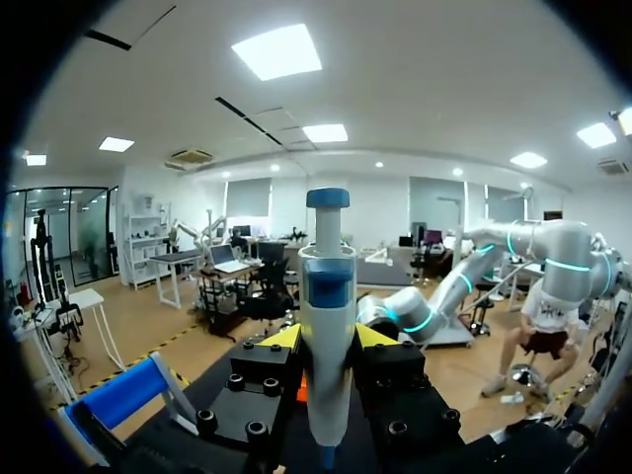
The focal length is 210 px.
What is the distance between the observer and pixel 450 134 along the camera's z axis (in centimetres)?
231.9

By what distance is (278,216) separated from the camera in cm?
547.5

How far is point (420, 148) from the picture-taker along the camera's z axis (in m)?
3.132

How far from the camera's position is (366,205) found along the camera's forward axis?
16.693 feet

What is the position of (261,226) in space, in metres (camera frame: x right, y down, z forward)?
(-1.774, -0.564, 5.541)

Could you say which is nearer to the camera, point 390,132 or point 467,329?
point 467,329

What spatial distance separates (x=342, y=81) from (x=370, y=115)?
0.789 metres

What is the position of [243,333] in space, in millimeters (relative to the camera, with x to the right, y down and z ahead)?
(-951, 991, 2142)

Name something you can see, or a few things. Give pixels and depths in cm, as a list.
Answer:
- pipette (326, 297): 7.8 cm

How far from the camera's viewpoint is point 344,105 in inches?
78.62

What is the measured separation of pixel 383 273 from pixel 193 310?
2650 mm

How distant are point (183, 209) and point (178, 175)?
36.53 inches

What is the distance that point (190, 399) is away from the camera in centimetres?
40.8

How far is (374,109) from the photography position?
2.036 m

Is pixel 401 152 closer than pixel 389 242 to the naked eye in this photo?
Yes

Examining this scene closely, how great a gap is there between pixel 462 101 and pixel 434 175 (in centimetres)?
322.6

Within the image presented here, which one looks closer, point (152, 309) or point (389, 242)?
point (152, 309)

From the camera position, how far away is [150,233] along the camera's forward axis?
3447 mm
